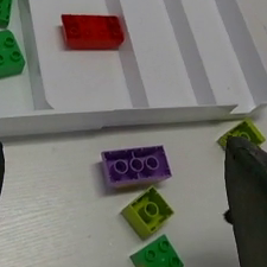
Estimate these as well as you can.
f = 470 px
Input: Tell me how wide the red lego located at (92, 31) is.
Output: A grasp on the red lego located at (92, 31) requires a jaw opening of about 38 millimetres.
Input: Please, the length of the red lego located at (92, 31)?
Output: Measured along its longest side, the red lego located at (92, 31) is about 66 millimetres.
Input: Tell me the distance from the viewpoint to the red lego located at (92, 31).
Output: Measured from the camera, the red lego located at (92, 31) is 482 millimetres away.
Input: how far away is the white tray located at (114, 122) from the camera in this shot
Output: From the lens, the white tray located at (114, 122) is about 450 millimetres away.
